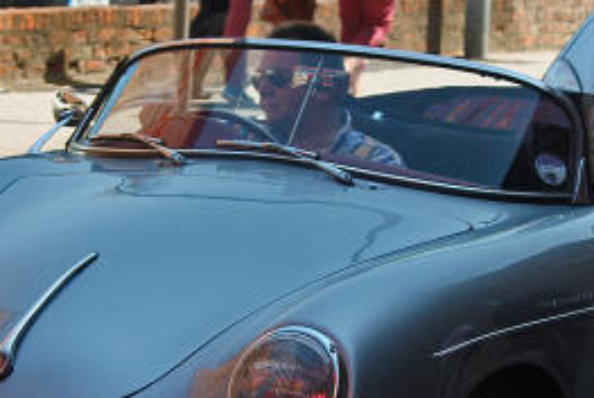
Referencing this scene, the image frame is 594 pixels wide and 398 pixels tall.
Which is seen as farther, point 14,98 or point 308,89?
point 14,98

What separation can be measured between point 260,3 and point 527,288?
14321mm

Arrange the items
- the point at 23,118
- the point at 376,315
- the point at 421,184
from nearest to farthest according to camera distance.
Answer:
the point at 376,315
the point at 421,184
the point at 23,118

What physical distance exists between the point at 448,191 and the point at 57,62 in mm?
11630

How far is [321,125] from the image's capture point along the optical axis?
6023mm

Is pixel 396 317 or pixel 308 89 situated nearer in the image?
pixel 396 317

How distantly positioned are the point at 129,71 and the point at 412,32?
14615mm

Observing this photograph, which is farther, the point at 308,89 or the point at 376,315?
the point at 308,89

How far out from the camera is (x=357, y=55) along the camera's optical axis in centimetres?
624

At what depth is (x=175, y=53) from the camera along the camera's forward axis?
6.37 metres

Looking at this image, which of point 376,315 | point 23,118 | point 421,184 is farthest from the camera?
point 23,118

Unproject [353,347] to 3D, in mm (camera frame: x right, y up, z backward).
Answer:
(104, -272, -4749)

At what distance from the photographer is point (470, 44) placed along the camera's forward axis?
2107 centimetres

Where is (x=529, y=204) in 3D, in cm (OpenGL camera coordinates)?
(52, -1, -583)

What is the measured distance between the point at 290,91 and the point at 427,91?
0.32 metres

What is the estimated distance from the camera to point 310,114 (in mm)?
6057

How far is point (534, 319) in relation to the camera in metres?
5.24

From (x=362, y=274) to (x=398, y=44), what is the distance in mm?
15867

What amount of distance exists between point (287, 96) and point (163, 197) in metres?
0.73

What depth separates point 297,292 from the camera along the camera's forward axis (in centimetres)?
497

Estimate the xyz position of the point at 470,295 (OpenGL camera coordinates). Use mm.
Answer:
(341, -188, -5085)

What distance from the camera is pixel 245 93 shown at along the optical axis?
6.17 meters

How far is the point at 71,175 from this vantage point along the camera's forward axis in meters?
5.76
